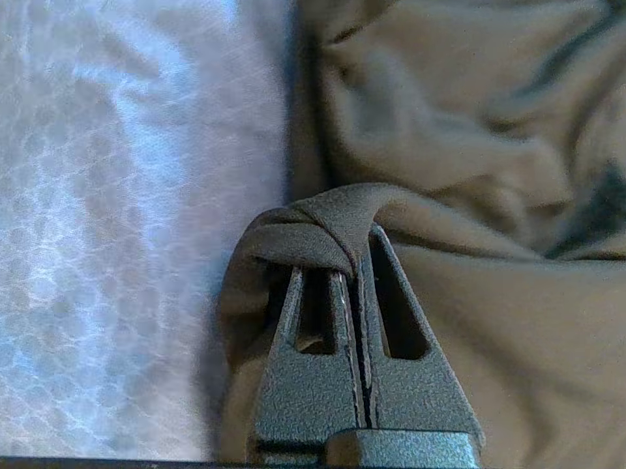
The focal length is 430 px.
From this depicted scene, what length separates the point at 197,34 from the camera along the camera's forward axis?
12.1 centimetres

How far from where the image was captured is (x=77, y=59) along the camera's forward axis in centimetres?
11.2

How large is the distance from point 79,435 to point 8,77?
102 millimetres

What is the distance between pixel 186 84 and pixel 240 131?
2.1 centimetres

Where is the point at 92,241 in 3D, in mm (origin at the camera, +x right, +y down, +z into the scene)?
(-62, 2, 118)

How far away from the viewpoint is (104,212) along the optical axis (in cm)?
11.8

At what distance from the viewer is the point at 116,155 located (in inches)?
4.60

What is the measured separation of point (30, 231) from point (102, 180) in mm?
24

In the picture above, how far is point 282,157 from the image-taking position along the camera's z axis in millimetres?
140

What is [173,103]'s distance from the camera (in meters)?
0.12

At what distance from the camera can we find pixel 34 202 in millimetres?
114

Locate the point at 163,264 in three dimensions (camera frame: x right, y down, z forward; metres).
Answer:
(-0.044, 0.009, 0.123)

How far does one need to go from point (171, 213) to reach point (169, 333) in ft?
0.12

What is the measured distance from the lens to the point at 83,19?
0.11 m

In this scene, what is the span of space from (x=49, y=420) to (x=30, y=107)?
0.288 ft

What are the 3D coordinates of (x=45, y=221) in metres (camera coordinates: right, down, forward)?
(-0.074, -0.004, 0.115)

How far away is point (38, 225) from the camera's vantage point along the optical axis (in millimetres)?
115

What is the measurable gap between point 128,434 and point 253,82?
0.371 ft
